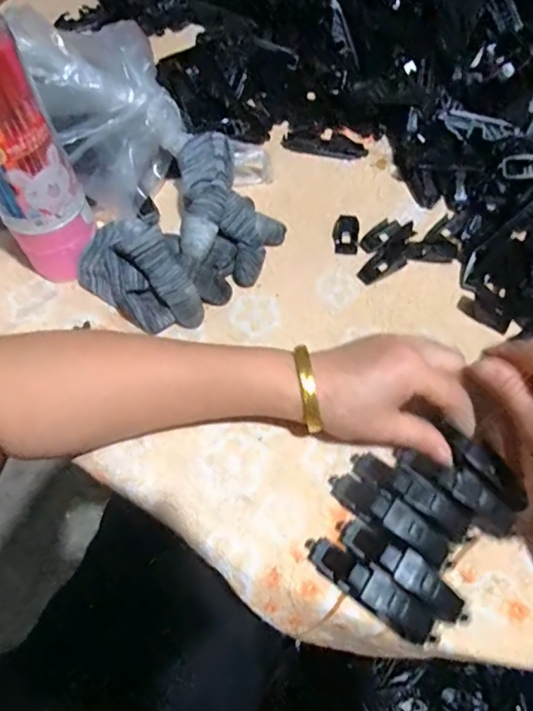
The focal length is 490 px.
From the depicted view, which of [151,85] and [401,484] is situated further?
[151,85]

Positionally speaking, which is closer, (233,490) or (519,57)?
(233,490)

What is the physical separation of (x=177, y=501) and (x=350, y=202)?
290 millimetres

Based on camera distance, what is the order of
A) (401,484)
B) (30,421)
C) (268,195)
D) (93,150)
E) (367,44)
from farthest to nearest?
(367,44)
(268,195)
(93,150)
(401,484)
(30,421)

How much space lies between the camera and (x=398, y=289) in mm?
392

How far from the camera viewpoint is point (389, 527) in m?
0.29

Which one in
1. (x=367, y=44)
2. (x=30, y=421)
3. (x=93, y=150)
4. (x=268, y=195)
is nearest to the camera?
(x=30, y=421)

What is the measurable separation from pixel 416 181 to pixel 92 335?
30.9 centimetres

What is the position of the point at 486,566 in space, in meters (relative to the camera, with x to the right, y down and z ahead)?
(0.132, 0.126, 0.297)

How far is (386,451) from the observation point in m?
0.33

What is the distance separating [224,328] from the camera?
14.88 inches

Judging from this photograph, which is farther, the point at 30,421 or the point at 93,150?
the point at 93,150

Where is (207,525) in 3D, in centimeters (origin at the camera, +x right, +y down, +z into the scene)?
(-3.6, 10.4, 30.7)

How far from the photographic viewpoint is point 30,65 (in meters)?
0.35

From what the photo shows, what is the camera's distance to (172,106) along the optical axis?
39.8cm

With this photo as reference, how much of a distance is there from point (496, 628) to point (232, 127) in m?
0.43

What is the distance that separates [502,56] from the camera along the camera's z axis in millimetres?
458

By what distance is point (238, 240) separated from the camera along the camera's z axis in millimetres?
391

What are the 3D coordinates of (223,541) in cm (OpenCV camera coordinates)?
(-2.6, 11.2, 30.4)

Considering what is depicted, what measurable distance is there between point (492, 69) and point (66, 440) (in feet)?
1.62

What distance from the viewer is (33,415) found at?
27.0 cm

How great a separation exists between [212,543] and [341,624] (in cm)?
8.8

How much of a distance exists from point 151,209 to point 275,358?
19.4 cm
